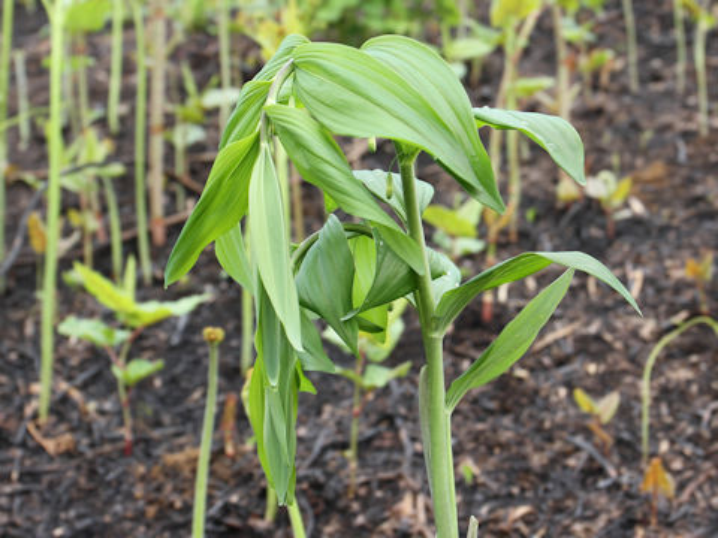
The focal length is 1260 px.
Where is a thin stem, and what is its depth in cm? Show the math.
Location: (700, 73)
Edges: (700, 17), (703, 135)
Apparent span = sqrt((703 - 700)^2 + (135 - 17)^2) = 118 px
Real span: about 14.5 cm
Depth = focal length * real span / apparent span = 1260 * 14.5 / 118 = 154.8 cm
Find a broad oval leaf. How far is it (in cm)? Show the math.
Location: (385, 111)
Edges: (295, 53), (503, 203)
Apparent span = sqrt((503 - 295)^2 + (203 - 53)^2) = 256 px
Real span: about 12.6 cm
Depth = focal length * real span / apparent span = 1260 * 12.6 / 256 = 62.0 cm
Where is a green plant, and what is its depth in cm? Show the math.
Location: (370, 350)
Edges: (352, 496), (373, 242)
Apparent span = sqrt((373 - 352)^2 + (496 - 242)^2) = 255 px
Real span: about 19.6 cm
Depth = focal length * real span / apparent span = 1260 * 19.6 / 255 = 96.8 cm
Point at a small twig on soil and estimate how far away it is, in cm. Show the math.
Location: (594, 455)
Edges: (567, 435), (617, 475)
Apparent span = sqrt((617 - 567)^2 + (475 - 435)^2) = 64 px
Real span: about 5.3 cm
Depth = focal length * real span / apparent span = 1260 * 5.3 / 64 = 104.3 cm
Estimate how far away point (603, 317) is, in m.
1.238
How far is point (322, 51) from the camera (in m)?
0.626
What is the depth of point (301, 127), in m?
0.620
